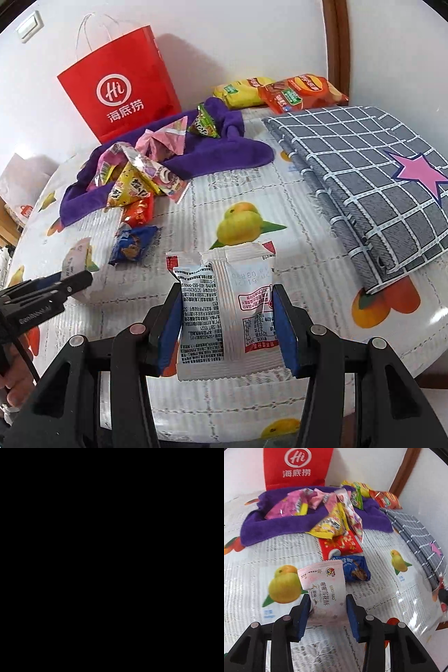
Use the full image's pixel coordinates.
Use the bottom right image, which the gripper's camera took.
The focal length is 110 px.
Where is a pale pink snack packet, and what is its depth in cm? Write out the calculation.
Pixel: (325, 586)
Edge pixels: (309, 595), (345, 589)
Apparent span = sqrt((345 - 309)^2 + (595 - 589)^2) = 36 px
True span: about 3.8 cm
Depth = focal length * true span / apparent span = 110 * 3.8 / 36 = 11.6 cm
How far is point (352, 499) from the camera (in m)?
0.29
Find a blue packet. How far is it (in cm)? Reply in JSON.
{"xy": [354, 570], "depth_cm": 16.7}
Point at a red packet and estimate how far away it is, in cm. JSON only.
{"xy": [341, 545], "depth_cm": 18.7}
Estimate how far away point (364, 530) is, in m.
0.25
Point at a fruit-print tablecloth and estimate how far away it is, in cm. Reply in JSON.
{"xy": [240, 588], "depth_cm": 13.5}
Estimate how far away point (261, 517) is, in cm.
19.0
